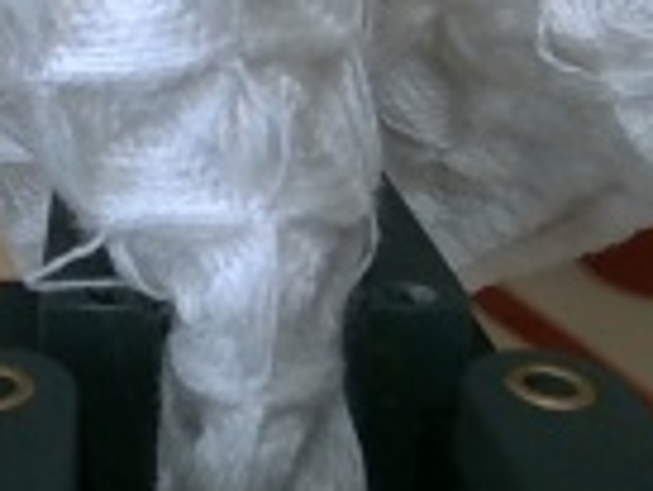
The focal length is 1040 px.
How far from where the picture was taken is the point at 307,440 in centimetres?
8.1

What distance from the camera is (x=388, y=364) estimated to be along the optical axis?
0.081 meters

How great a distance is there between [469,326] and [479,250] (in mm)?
55

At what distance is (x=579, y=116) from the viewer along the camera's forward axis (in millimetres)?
104

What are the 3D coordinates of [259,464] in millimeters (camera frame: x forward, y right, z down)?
(79, -5, 16)

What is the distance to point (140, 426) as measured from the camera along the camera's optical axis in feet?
0.263

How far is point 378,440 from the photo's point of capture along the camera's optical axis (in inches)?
3.26

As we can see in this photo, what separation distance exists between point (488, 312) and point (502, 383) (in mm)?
121

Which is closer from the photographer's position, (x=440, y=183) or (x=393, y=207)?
(x=393, y=207)

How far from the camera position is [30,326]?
0.267 feet

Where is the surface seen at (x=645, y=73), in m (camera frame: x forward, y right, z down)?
(0.099, 0.028, -0.016)

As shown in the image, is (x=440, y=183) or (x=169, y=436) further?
(x=440, y=183)

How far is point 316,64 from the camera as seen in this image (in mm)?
78

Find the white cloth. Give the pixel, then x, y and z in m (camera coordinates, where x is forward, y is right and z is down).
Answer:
(240, 50), at (0.074, -0.006, -0.014)

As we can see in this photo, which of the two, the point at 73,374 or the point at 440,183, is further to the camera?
the point at 440,183

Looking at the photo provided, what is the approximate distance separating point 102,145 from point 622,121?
0.050 meters

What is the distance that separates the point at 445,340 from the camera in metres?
0.082

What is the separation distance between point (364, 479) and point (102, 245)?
2.7 centimetres
